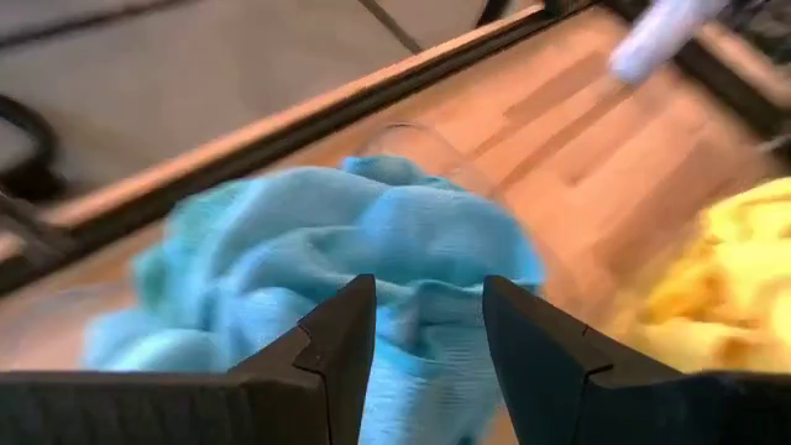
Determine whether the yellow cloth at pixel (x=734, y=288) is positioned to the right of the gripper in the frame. Yep
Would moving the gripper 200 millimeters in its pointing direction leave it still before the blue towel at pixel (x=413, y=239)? Nope
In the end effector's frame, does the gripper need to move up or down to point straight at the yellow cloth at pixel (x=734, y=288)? Down
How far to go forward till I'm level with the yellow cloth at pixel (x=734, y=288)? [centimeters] 14.8 centimeters
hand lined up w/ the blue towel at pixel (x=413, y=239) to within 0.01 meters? Nope
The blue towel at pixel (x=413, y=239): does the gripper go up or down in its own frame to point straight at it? Down
